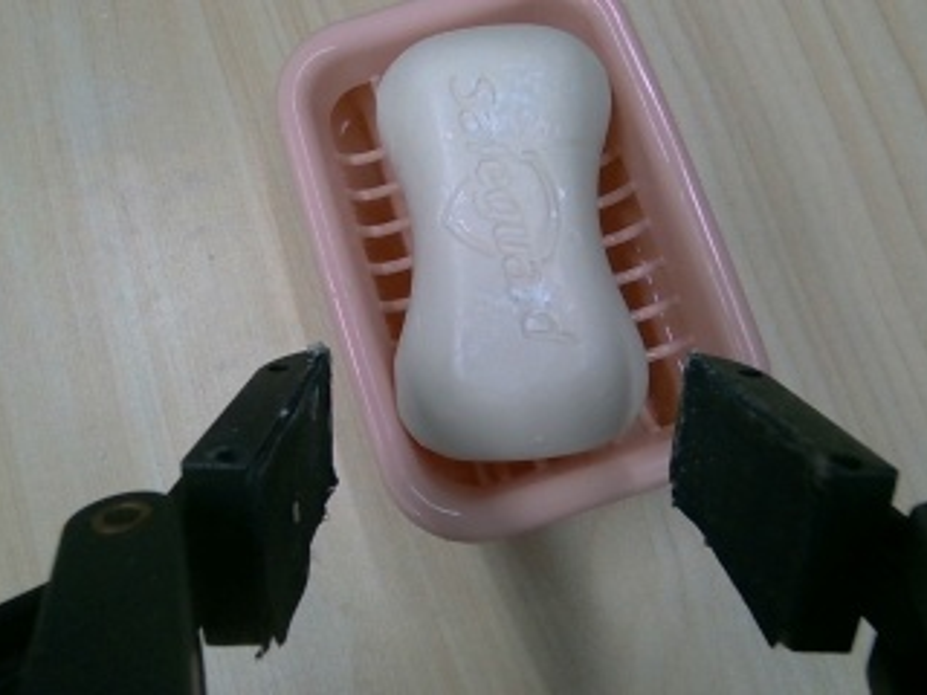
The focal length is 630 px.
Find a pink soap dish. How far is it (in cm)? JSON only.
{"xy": [470, 499], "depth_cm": 12.9}
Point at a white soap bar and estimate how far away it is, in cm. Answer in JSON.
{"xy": [522, 369], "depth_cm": 11.7}
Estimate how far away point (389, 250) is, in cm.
13.8
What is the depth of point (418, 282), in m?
0.127
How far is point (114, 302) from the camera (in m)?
0.172
